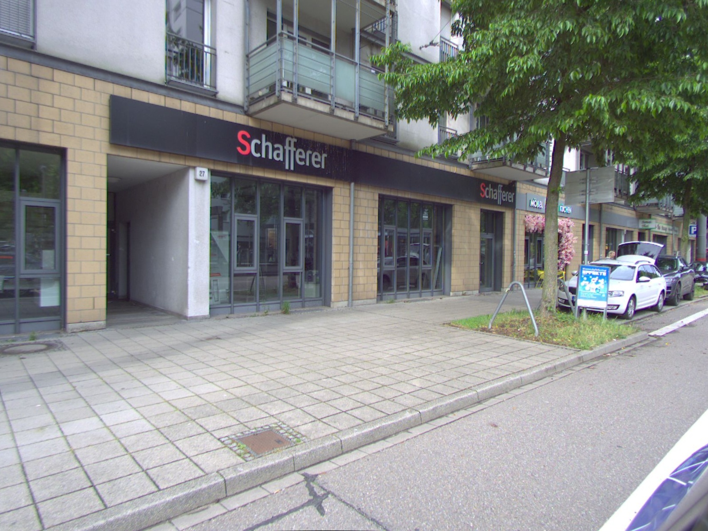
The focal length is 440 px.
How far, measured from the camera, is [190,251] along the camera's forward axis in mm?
8589

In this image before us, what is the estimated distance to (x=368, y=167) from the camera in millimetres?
11646

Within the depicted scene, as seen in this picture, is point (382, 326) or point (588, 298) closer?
point (382, 326)

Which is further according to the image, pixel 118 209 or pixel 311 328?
pixel 118 209

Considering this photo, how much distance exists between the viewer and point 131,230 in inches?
441

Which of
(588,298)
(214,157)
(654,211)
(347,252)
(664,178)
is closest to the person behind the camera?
(214,157)

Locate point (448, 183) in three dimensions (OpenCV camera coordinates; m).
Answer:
(3.02, -2.52, 14.27)

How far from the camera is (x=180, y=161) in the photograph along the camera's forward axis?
8.28 m

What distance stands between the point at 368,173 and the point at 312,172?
1.90m

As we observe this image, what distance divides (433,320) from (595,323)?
332 centimetres

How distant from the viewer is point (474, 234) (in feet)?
51.0

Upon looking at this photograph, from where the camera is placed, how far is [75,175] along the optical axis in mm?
7043

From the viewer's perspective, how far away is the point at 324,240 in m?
11.2

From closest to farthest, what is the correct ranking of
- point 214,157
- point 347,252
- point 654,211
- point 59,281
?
point 59,281, point 214,157, point 347,252, point 654,211

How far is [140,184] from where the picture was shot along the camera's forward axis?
10665mm

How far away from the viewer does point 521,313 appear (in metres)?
10.3

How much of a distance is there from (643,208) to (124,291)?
96.3ft

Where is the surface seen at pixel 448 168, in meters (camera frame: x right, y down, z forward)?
(3.05, -3.02, 14.40)

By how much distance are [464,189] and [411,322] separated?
23.4ft

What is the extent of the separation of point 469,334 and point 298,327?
123 inches

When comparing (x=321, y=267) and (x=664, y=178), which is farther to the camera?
(x=664, y=178)

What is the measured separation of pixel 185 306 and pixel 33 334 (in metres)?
2.69

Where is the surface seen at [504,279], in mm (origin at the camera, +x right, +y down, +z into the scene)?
(5744, 527, 17196)
